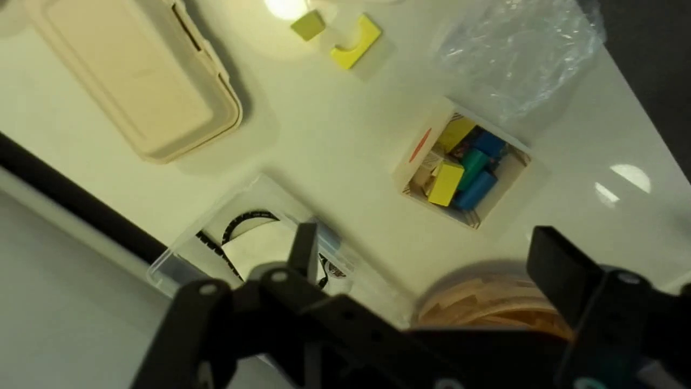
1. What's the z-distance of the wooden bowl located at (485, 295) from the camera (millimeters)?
Approx. 562 millimeters.
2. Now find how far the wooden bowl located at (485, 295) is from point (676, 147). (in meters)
Approx. 0.371 meters.
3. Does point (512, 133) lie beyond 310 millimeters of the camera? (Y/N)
Y.
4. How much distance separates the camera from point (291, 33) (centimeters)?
Approx. 49.4 centimeters.
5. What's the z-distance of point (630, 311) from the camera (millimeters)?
Approx. 93 millimeters.
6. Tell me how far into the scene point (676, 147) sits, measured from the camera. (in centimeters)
Approx. 59.9 centimeters.
